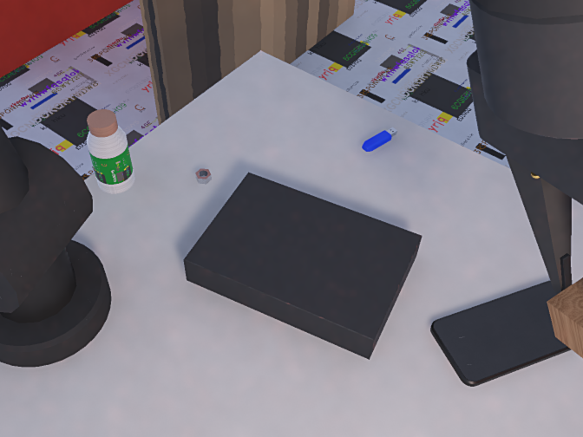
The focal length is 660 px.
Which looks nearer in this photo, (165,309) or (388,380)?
(388,380)

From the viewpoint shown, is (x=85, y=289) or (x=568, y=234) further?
(x=85, y=289)

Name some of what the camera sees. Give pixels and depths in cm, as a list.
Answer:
- plug (378, 140): 79.6 cm
- box (304, 262): 64.1 cm
- phone (500, 335): 62.7 cm

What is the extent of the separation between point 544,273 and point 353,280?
206 millimetres

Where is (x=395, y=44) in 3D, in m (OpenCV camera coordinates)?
(0.345, -0.579, 2.232)

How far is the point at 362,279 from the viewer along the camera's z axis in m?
0.630

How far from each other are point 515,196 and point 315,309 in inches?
11.59

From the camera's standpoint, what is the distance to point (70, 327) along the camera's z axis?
586 mm

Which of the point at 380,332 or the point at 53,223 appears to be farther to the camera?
the point at 380,332

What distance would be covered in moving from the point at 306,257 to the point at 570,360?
0.259 metres

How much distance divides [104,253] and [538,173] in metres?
0.496

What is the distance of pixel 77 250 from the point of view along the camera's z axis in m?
0.642

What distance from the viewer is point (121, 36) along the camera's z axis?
87.58 inches

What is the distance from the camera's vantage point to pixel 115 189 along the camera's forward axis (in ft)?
2.412

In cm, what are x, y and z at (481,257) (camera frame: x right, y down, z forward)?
(19.6, 4.1, 69.7)

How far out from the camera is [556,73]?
221mm

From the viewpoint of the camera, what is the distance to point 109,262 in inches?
26.67

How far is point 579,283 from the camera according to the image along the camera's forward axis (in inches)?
14.60
